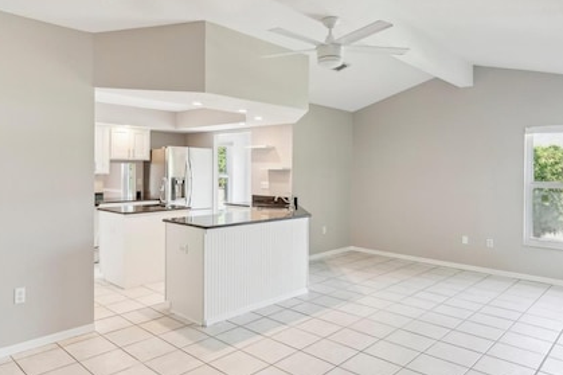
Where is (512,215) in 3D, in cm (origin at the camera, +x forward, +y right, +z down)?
(583, 307, 37)

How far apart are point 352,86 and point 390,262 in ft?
9.12

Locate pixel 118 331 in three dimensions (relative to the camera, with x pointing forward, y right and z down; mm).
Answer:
(3482, -1443, 1268)

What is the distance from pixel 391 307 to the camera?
448 centimetres

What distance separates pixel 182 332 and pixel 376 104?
5.06 m

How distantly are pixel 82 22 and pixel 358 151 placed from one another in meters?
5.20

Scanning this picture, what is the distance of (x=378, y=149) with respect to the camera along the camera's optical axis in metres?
7.06

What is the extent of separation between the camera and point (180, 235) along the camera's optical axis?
12.8 feet

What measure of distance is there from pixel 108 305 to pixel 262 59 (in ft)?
9.79

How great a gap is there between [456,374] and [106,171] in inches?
217

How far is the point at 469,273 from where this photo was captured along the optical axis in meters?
6.06

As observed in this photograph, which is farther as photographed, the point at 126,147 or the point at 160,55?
the point at 126,147

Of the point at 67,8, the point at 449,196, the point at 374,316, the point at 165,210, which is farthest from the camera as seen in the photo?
the point at 449,196

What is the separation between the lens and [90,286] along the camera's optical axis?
135 inches

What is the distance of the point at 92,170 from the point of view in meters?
3.39

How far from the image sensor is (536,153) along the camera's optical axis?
5.75m

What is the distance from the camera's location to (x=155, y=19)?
10.3 ft

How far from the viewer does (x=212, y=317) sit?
3766 mm

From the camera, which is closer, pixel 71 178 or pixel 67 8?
pixel 67 8

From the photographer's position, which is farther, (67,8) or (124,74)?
(124,74)

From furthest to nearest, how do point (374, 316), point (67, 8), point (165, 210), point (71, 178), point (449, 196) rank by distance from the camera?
1. point (449, 196)
2. point (165, 210)
3. point (374, 316)
4. point (71, 178)
5. point (67, 8)

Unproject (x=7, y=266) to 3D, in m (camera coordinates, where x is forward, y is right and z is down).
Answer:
(2.91, -2.10, 0.61)

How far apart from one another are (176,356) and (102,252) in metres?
2.48
